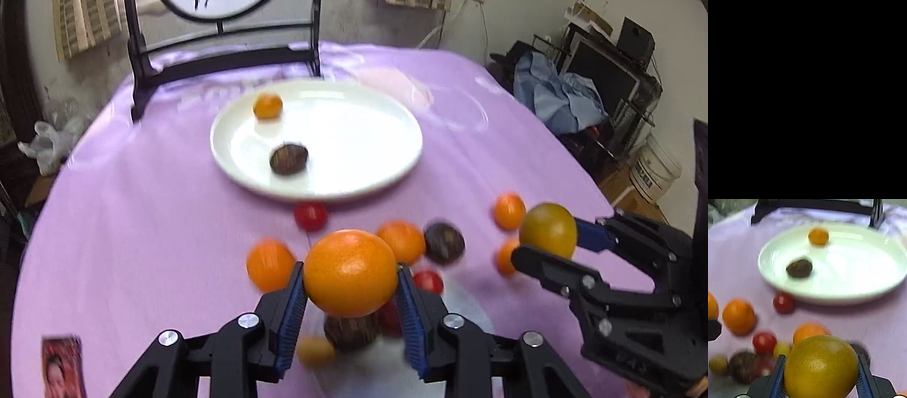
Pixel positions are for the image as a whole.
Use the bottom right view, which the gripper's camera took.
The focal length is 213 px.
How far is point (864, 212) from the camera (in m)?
0.494
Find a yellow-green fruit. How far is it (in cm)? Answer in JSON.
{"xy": [821, 370], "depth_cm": 9.6}
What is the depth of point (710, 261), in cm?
41.6
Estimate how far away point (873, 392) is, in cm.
8.4
